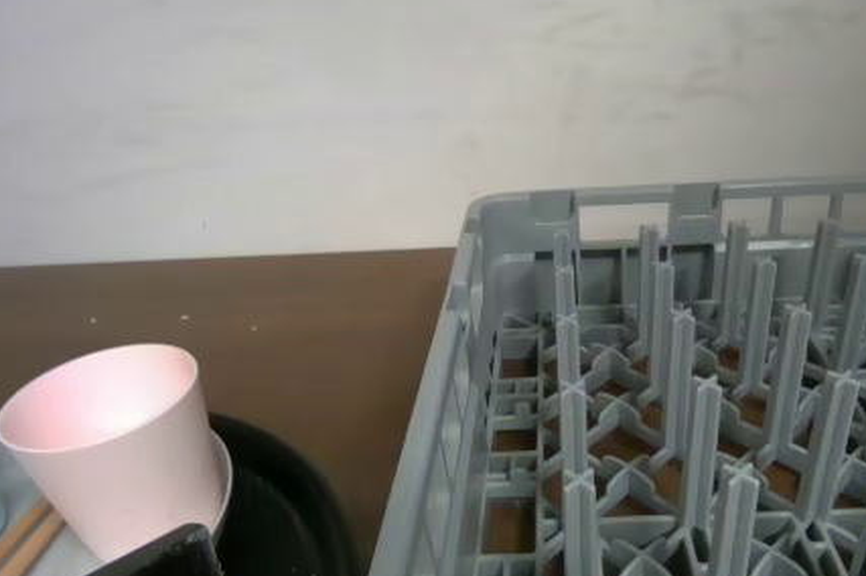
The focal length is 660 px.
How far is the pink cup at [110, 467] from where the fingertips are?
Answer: around 0.237 m
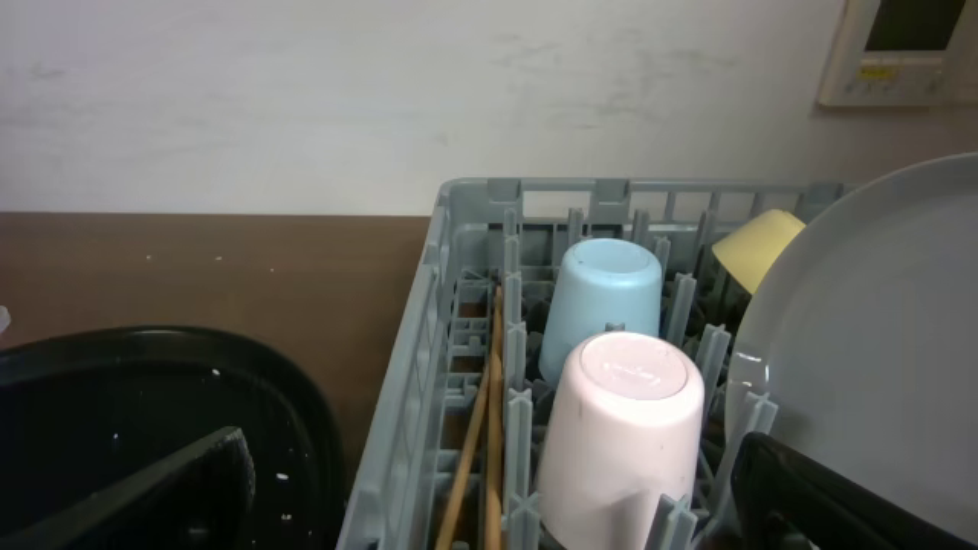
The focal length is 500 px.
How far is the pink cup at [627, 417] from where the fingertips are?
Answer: around 0.113 m
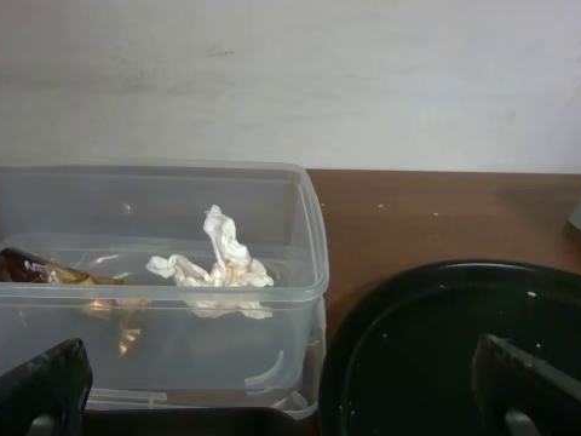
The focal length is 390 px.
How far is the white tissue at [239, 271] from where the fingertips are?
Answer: around 0.236 m
